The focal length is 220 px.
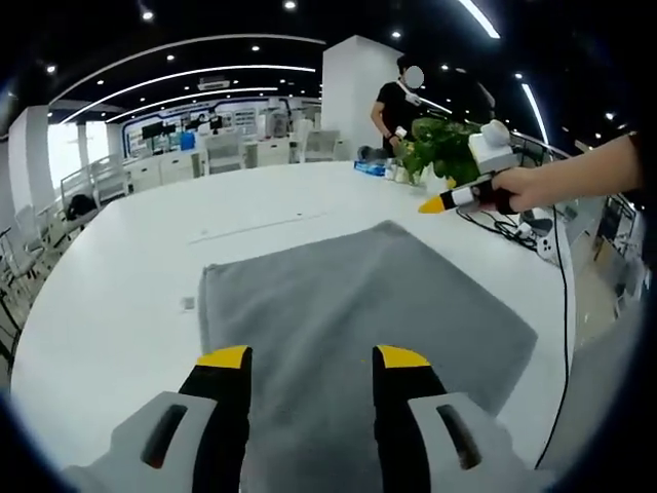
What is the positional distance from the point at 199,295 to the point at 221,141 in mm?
2630

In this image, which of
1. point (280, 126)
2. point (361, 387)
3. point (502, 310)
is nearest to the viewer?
point (361, 387)

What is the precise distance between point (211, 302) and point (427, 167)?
784 mm

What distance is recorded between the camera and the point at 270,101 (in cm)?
524.1

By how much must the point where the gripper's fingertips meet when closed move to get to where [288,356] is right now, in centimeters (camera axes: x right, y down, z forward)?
(-2.8, 5.0, 6.2)

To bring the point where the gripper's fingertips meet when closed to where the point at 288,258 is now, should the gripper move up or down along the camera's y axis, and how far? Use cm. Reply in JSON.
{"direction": "up", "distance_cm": 3.8}

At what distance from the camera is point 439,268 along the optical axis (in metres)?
0.317

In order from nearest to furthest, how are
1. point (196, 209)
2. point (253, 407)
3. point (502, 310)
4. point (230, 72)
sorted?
point (253, 407)
point (502, 310)
point (196, 209)
point (230, 72)

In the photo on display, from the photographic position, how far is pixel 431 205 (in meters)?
0.310

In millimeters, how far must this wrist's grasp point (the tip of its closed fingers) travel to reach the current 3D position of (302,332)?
96

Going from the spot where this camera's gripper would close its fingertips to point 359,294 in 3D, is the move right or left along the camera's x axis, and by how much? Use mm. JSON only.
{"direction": "right", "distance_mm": 51}

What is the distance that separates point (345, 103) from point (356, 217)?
3.157 m

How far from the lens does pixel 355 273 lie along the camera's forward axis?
299 millimetres

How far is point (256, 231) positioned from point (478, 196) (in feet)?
1.260

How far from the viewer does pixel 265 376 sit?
0.166 metres

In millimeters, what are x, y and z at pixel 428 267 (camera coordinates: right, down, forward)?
(172, 29, 317)

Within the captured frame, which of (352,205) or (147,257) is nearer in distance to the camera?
(147,257)

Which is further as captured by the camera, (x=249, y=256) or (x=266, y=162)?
(x=266, y=162)

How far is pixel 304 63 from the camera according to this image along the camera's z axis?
12.039ft

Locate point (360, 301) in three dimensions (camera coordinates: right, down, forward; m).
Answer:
(0.048, 0.062, 0.254)

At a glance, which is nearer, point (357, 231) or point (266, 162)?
point (357, 231)

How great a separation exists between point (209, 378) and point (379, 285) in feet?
0.796

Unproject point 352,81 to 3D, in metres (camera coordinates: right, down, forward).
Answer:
(0.469, -2.481, 2.490)

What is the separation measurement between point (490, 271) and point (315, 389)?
36.3cm

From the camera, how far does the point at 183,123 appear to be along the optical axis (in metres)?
4.108

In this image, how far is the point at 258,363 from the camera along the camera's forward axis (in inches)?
6.98

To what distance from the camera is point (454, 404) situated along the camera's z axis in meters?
0.051
